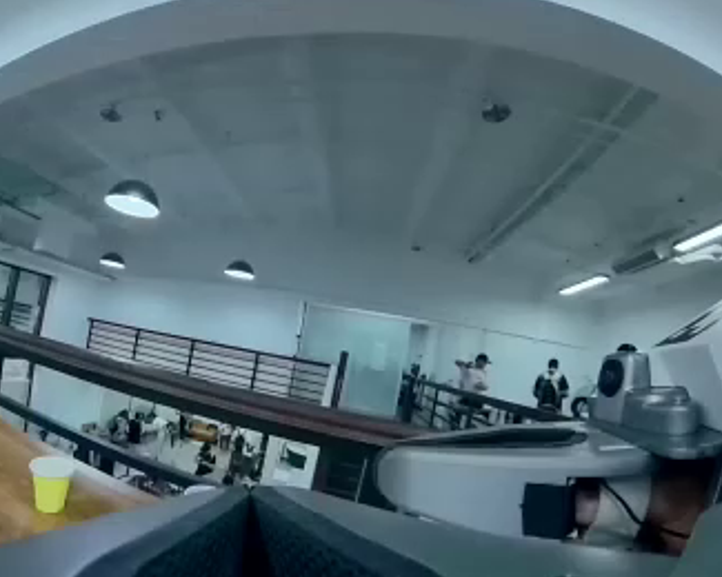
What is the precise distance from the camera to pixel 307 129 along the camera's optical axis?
362.1 cm

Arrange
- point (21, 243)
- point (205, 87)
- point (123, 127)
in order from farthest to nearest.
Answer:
point (21, 243) → point (123, 127) → point (205, 87)

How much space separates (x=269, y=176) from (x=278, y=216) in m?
1.082

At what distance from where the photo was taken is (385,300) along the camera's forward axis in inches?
228.12

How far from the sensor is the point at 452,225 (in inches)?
213.49

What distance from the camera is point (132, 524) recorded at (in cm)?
4.5

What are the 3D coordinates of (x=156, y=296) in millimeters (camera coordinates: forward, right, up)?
(5366, -3694, -73)

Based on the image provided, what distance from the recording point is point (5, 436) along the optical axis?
0.447 m

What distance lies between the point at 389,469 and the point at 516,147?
423.8 centimetres

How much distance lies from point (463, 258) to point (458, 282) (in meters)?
0.448

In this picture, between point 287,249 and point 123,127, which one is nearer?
point 123,127

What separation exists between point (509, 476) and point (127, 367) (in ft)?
2.983

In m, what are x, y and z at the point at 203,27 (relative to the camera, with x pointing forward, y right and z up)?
(0.958, -0.473, 0.951)

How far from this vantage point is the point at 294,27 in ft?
3.331

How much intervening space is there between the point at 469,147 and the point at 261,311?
3.931 metres

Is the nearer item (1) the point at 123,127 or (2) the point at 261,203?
(1) the point at 123,127

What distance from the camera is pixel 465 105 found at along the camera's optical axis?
10.341 ft

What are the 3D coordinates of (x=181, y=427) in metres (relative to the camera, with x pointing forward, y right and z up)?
(3.758, -2.316, -1.870)

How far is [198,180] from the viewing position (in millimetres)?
4480

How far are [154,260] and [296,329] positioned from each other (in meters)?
3.015

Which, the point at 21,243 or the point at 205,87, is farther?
the point at 21,243

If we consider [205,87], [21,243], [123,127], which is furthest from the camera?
[21,243]

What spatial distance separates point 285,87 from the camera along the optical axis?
9.830 feet
